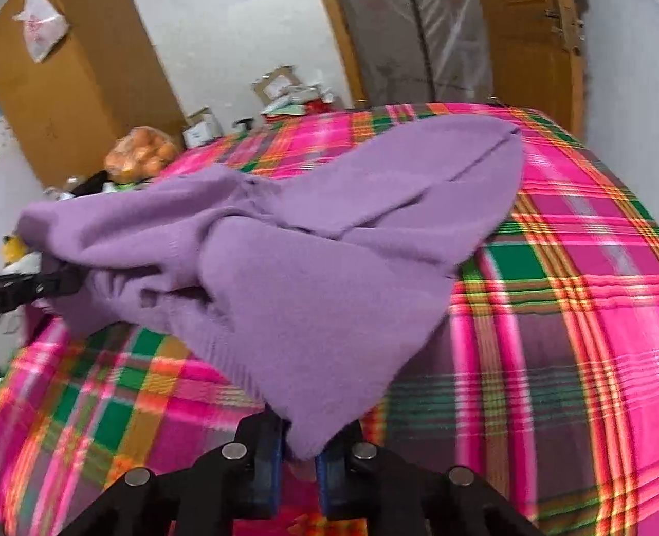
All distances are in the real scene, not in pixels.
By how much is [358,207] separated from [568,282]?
0.163 m

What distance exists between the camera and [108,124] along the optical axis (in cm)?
106.2

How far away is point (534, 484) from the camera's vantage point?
9.3 centimetres

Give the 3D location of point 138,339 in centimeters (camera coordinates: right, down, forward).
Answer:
(-15.5, 5.5, 21.7)

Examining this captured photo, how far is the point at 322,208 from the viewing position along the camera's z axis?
0.788 feet

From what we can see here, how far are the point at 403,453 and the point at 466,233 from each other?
0.446 ft

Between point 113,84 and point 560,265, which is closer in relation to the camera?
point 560,265

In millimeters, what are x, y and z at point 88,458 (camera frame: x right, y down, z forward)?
(-166, 128, 140)

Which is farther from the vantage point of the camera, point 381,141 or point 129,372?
point 381,141

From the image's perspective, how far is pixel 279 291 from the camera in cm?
13.8

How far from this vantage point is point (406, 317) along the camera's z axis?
0.149 m

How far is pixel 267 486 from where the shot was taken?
66 mm

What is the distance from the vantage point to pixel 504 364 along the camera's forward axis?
142 mm

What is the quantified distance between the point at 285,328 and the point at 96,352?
0.708 feet

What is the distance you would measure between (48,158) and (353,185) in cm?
189.5

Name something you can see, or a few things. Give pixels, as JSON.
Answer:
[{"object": "sweater", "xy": [327, 280]}, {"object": "wooden wardrobe", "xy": [80, 69]}]

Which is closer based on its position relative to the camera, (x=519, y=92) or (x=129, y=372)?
(x=129, y=372)

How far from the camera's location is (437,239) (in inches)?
7.33
